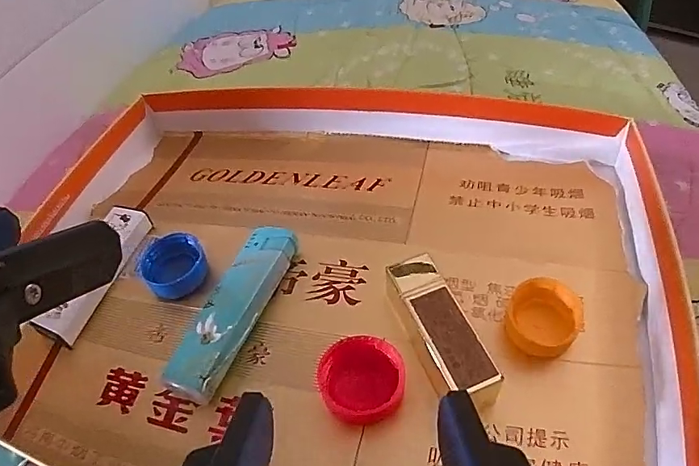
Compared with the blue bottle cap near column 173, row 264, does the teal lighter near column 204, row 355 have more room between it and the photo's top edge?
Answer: yes
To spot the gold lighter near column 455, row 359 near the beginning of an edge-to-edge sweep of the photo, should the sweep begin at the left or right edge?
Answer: right
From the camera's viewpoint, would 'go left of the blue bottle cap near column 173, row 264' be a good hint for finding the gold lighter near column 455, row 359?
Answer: no
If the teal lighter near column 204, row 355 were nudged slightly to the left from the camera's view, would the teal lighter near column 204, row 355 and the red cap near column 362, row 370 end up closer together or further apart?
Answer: further apart
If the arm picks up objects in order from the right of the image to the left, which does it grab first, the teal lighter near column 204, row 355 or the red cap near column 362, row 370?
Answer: the red cap
